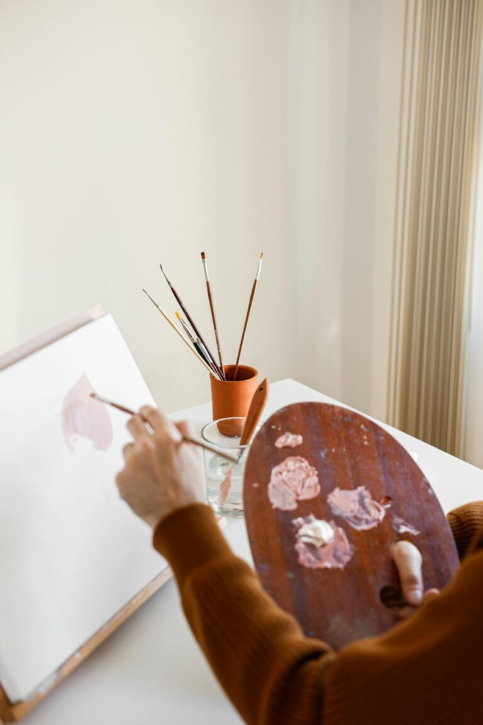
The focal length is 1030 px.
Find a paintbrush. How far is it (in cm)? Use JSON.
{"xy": [183, 437], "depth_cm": 110.3}
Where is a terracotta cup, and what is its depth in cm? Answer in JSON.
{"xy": [233, 397], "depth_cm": 154.2}
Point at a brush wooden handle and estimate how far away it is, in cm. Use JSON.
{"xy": [244, 329], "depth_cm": 152.4}
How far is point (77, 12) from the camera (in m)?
1.876
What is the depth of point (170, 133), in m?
2.094
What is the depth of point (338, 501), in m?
1.153
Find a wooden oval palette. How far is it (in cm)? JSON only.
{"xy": [359, 550], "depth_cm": 111.6}
